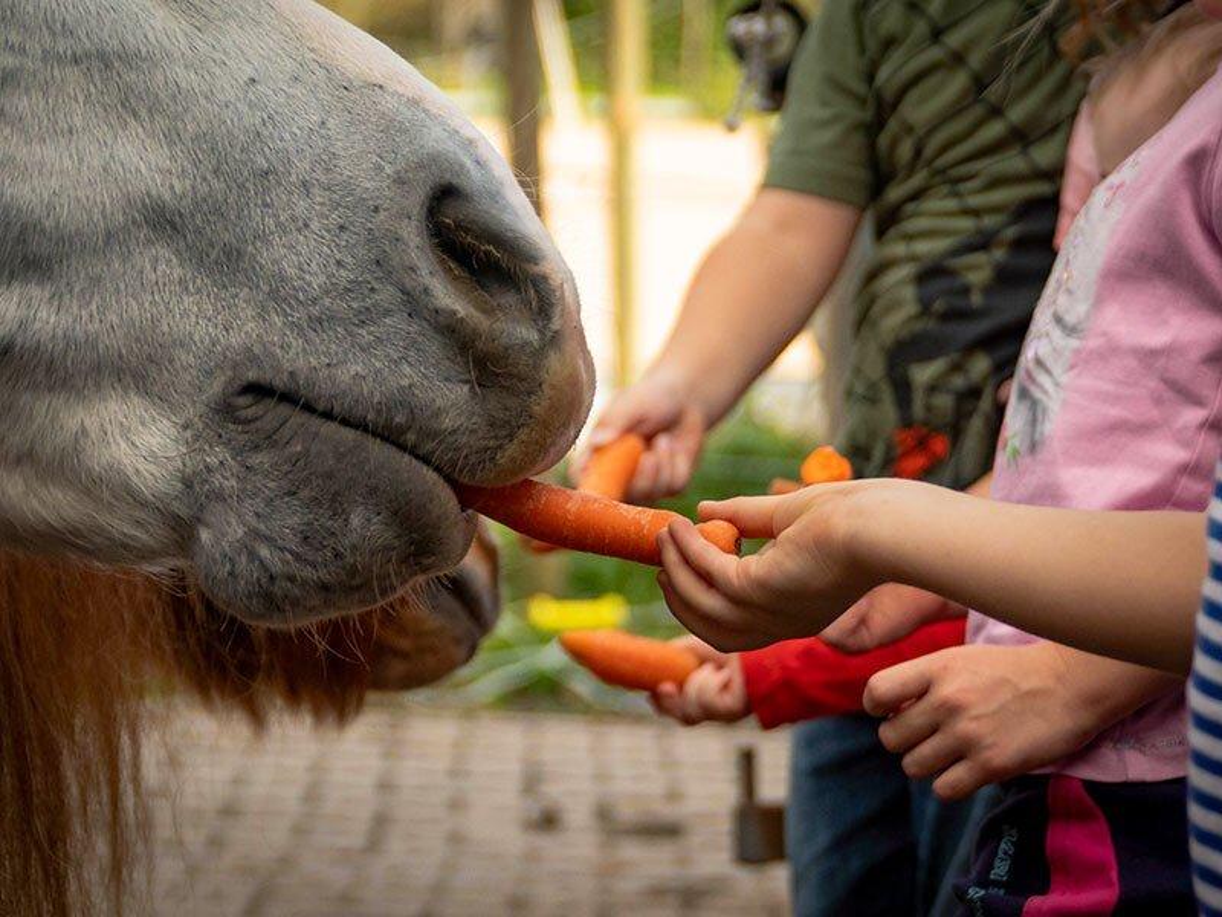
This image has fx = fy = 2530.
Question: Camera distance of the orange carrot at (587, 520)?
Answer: 103.3 centimeters

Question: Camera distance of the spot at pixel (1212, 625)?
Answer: 83.3 centimeters

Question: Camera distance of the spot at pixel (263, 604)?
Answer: 97.4 centimeters

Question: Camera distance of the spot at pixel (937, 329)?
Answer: 120.2 centimeters

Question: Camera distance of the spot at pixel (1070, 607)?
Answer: 89.3 centimeters

